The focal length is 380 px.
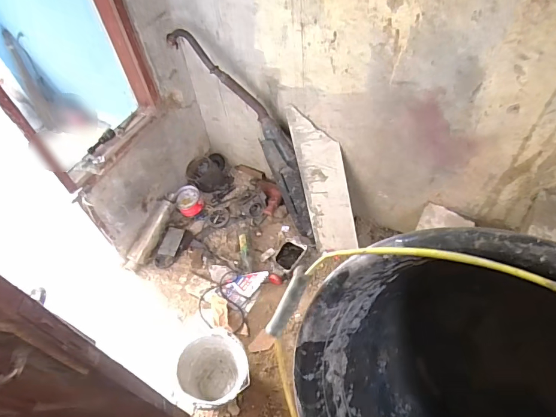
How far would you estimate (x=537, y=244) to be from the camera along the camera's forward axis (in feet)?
0.742

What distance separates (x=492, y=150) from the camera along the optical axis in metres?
1.209

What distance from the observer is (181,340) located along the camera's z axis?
6.654ft

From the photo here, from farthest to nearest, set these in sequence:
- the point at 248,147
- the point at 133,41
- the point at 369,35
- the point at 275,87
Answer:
the point at 248,147, the point at 275,87, the point at 133,41, the point at 369,35

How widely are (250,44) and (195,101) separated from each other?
1.641 ft

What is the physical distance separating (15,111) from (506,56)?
130.3 centimetres

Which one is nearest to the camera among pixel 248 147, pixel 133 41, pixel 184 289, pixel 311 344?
pixel 311 344

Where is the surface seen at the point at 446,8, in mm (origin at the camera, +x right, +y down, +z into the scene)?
(426, -507, 969)

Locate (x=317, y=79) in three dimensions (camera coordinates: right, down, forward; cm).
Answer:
(13.7, -45.0, 133.6)

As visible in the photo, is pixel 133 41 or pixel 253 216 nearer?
pixel 133 41

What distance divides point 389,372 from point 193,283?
1.339 meters

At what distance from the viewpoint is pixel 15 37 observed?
210.7 cm

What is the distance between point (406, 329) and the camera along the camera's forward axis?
45.2cm

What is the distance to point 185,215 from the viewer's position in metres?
1.842

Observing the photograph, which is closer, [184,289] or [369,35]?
[369,35]

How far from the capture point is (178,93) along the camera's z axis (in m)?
1.648

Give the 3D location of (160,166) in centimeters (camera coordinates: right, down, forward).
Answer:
(-52.1, -18.7, 169.7)

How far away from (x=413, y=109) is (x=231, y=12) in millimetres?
688

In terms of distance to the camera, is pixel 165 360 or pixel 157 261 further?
pixel 165 360

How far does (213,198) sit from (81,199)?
26.15 inches

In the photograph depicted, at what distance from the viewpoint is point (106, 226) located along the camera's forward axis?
1.584 m

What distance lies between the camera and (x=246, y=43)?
1.359 metres

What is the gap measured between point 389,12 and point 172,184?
3.904ft
